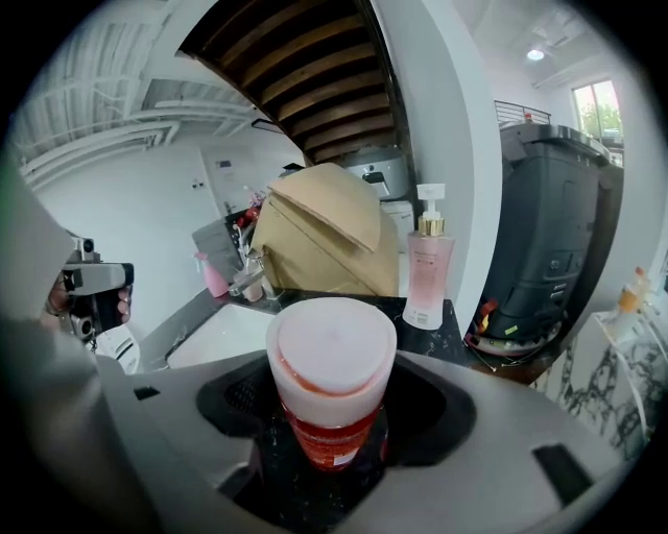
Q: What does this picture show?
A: A wide-angle view of a dark countertop by a sink, with a white-lidded red container between the gripper's jaws, a pink pump bottle behind it, and wooden slats overhead.
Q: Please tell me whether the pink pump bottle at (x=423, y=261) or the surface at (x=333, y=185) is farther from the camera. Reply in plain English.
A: The surface at (x=333, y=185) is deeper.
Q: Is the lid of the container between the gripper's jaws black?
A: No, it's white.
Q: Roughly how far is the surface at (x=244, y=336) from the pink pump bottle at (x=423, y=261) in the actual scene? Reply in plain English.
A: I get 463 millimetres.
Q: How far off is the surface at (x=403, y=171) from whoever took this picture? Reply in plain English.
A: The camera is 1070 millimetres from the surface at (x=403, y=171).
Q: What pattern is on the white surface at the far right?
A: Dark marble-like veining
